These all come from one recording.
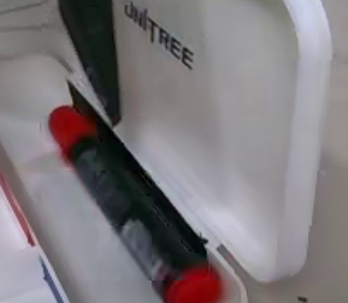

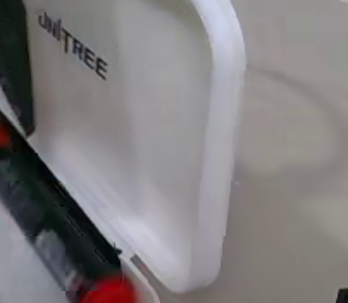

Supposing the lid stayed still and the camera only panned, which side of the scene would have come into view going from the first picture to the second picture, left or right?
right
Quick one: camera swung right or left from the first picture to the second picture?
right
